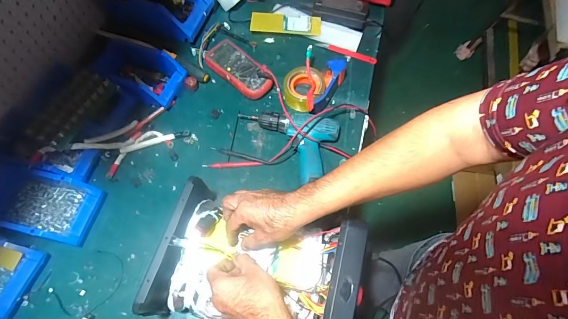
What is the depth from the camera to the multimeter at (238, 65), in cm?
78.2
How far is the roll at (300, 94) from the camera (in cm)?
76.0
